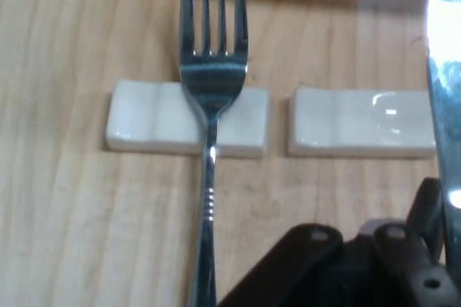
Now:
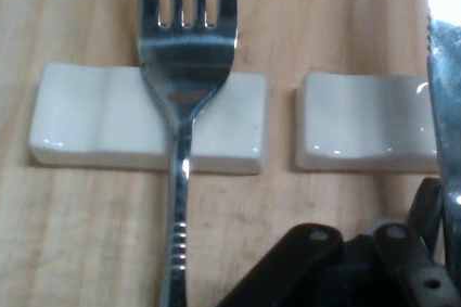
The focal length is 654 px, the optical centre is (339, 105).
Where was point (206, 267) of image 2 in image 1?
[226, 221]
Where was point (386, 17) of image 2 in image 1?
[355, 47]
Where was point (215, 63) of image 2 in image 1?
[233, 81]
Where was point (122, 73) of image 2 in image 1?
[168, 87]
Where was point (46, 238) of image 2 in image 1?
[115, 200]
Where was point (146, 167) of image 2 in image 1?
[184, 152]
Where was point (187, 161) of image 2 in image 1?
[213, 148]
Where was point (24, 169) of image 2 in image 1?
[99, 153]
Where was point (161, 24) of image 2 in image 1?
[195, 53]
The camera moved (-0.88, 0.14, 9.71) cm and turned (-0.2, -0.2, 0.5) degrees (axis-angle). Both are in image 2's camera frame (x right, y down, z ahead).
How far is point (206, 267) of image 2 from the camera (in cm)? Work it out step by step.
Same point in image 1: (226, 221)
Lens distortion: small
Without the rotation = (226, 221) rotated by (0.2, 0.2, -0.5) degrees = (229, 220)
Shift in y = 220 - 267 = -47 px
Pixels from centre = 220 - 105 = 115 px
Depth = (focal length * move down - pixels from centre * move ahead) / shift = (654 * 0.14 - 115 * 9.71) / (-47) = (91.56 - 1116.65) / (-47) = -1025.09 / (-47) = 21.8 cm
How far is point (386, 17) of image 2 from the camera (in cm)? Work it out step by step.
Same point in image 1: (355, 47)
Lens distortion: small
Without the rotation = (355, 47) rotated by (0.2, 0.2, -0.5) degrees = (357, 45)
Shift in x = 357 - 386 = -29 px
Pixels from centre = 357 - 339 = 18 px
Depth = (focal length * move right - pixels from centre * move ahead) / shift = (654 * (-0.88) - 18 * 9.71) / (-29) = (-575.52 - 174.78) / (-29) = -750.3 / (-29) = 25.9 cm
